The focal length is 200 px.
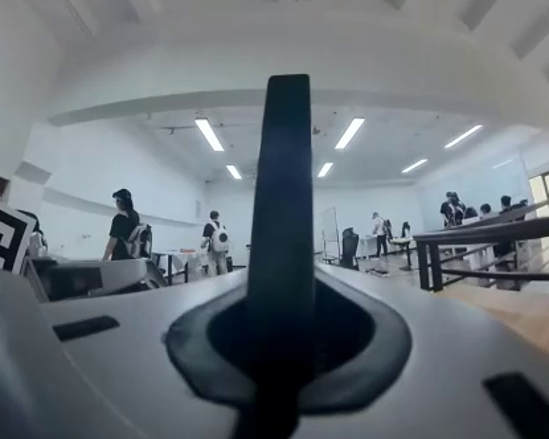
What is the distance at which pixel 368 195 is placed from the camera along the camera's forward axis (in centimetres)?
589.9

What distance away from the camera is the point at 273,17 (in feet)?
4.147

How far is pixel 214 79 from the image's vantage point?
1251 millimetres

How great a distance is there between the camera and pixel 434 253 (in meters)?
1.104

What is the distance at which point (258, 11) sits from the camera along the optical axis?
1267 mm

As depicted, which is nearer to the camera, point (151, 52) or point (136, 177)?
point (151, 52)

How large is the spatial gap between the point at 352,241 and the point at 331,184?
3.160m

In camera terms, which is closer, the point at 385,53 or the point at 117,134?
the point at 385,53

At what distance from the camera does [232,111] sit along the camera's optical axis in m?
3.235

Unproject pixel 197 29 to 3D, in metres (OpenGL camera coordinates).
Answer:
(-0.787, 1.702, -1.278)

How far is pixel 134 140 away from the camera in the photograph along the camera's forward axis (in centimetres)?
318.7

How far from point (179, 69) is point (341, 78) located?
4.440ft

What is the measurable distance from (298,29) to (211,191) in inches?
219.31

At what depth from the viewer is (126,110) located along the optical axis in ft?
4.507

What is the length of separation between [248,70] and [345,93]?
80.1 centimetres

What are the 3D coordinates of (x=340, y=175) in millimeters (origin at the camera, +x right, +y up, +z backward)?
(2038, 1315, -5816)

